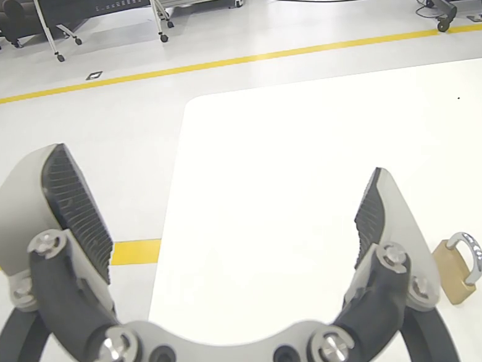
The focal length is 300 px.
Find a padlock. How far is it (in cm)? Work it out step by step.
Pixel: (456, 271)
Opposite edges: (452, 236), (470, 295)
Size in pixels = √((470 - 452)² + (295 - 236)²) = 62 px
Real size ≈ 5.1 cm
Depth = focal length × real size / size in pixels = 300 × 5.1 / 62 = 24.7 cm
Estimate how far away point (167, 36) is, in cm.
270.8
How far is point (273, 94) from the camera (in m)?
0.494
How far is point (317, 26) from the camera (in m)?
2.316
